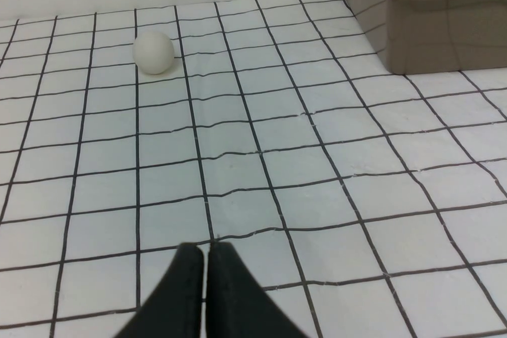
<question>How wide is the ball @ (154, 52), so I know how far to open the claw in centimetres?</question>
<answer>4.0 cm</answer>
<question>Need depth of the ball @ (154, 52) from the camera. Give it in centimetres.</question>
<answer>42.2 cm</answer>
